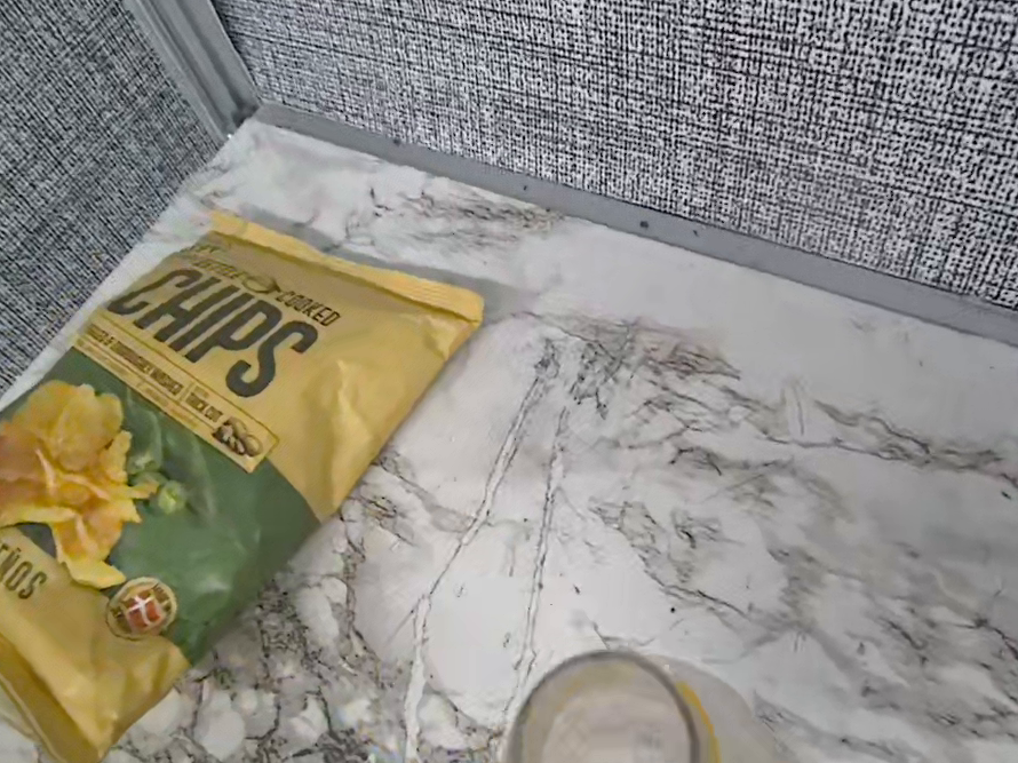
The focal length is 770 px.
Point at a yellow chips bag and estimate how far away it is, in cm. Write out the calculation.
Location: (124, 507)
Edge pixels: (77, 339), (291, 553)
Size in the image = sqrt((291 - 77)^2 + (553 - 339)^2) = 303 px
Real size ≈ 15.1 cm
Distance = focal length * real size / size in the image = 770 * 15.1 / 303 = 38.4 cm
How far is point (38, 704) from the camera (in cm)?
31.4
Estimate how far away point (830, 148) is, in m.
0.40
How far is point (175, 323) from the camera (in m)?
0.40
